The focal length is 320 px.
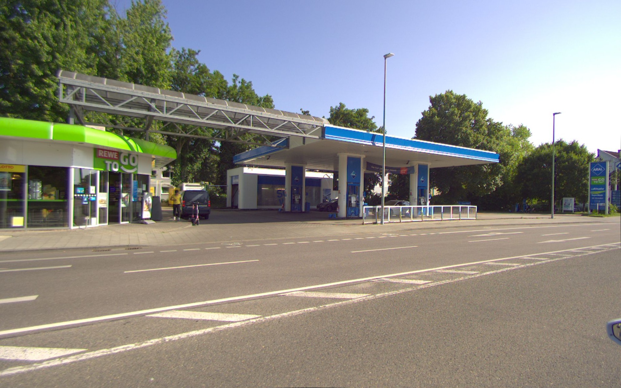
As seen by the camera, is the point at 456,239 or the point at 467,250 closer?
the point at 467,250

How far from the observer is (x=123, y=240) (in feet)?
36.1

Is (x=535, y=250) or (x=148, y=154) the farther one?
(x=148, y=154)

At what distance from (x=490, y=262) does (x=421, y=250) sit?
2.06 meters

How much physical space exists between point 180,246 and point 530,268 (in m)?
9.62

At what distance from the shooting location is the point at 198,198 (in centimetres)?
2105

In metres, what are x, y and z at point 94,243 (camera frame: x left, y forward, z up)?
(7.18, 10.46, -1.50)

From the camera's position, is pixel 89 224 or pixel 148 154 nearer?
pixel 89 224

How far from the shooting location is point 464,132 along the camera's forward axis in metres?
41.2

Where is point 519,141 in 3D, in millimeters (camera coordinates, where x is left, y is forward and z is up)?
(-37637, 58072, 9641)

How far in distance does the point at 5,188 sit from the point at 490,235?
20.6 meters

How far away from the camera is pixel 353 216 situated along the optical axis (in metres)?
23.6

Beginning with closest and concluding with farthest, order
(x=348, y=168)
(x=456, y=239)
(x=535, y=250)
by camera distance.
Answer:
(x=535, y=250) < (x=456, y=239) < (x=348, y=168)

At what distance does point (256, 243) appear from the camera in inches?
430

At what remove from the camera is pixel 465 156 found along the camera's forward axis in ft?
85.6

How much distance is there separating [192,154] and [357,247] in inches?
1416

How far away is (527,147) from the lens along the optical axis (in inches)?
2408

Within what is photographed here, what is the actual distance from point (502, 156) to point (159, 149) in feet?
133

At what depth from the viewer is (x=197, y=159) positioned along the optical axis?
40.9 meters

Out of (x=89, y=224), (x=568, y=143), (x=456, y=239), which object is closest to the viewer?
(x=456, y=239)

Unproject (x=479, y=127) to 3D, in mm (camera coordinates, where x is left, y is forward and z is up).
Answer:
(-22253, 42471, 8825)

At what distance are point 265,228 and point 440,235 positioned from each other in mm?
8000

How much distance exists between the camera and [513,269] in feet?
22.1
